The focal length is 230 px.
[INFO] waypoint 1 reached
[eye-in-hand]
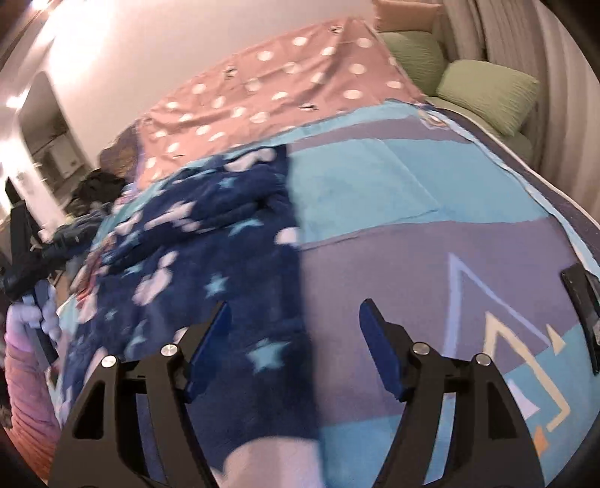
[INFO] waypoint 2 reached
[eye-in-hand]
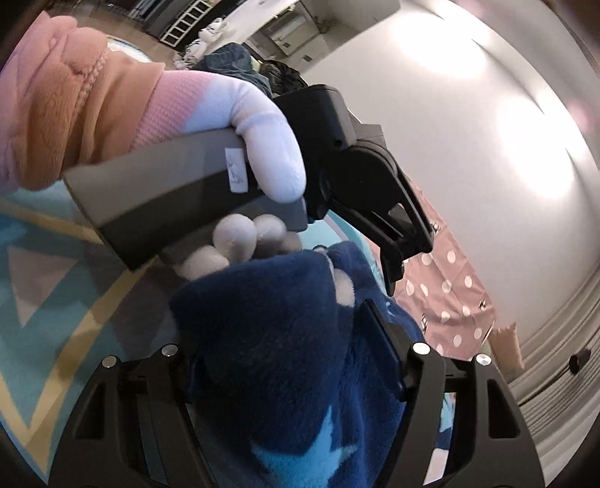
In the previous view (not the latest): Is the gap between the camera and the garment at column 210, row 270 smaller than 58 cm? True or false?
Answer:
true
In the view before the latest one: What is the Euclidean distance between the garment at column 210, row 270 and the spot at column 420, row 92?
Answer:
107 cm
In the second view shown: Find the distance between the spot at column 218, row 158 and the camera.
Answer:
7 cm
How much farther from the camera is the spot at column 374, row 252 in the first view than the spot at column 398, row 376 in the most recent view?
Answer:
14 cm
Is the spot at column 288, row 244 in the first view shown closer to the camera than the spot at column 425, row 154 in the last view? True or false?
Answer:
true
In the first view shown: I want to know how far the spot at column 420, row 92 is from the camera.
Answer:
74 cm
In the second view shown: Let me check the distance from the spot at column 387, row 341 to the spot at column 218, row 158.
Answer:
9 cm
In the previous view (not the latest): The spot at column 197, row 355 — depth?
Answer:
7 cm
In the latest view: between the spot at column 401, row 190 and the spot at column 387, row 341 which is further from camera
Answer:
the spot at column 401, row 190
